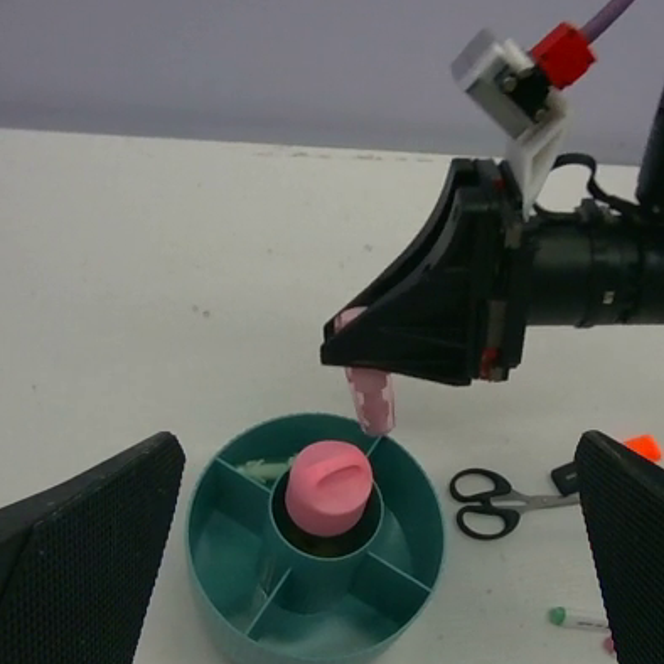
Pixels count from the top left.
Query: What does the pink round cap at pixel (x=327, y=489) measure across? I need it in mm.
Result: Roughly 39 mm.
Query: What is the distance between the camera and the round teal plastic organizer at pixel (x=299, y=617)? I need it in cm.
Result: The depth is 40.2 cm.
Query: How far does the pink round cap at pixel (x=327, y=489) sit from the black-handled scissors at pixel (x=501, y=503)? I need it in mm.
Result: Looks like 233 mm.
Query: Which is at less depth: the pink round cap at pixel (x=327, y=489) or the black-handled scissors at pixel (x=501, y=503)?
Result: The pink round cap is nearer the lens.
